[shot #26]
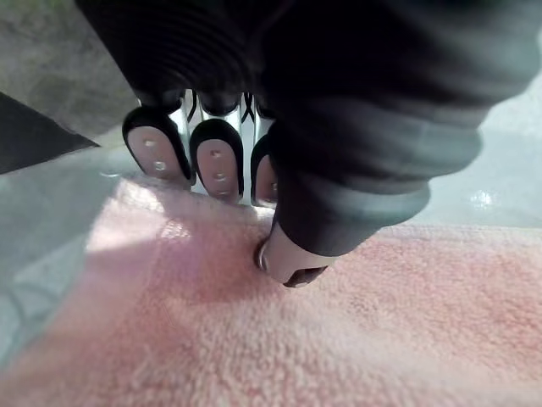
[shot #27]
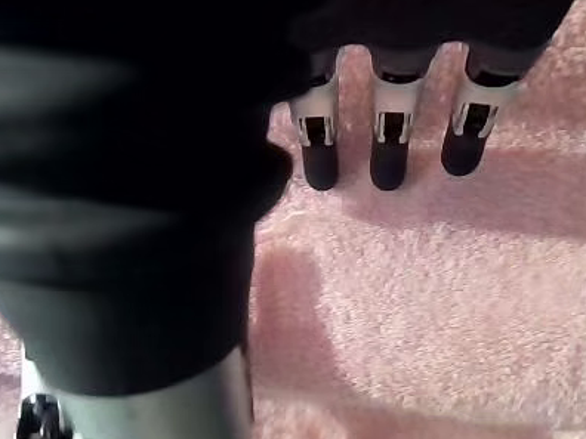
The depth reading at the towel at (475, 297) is 7 inches.
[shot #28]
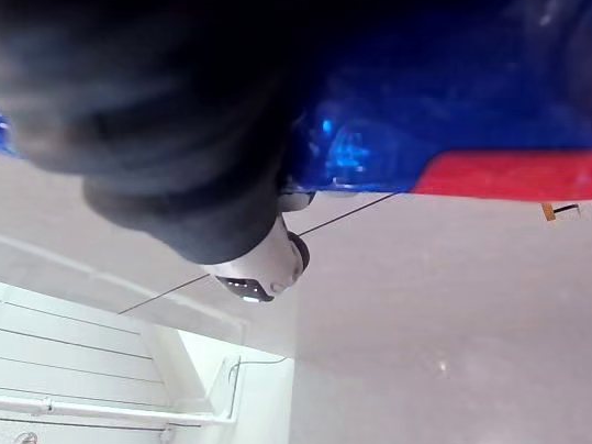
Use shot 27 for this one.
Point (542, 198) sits 7 inches from the camera.
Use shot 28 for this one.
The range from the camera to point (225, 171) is 3 inches.
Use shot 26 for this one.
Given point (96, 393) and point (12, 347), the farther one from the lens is point (12, 347).
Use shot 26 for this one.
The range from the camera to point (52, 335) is 5 inches.
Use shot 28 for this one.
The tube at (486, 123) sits 3 inches from the camera.
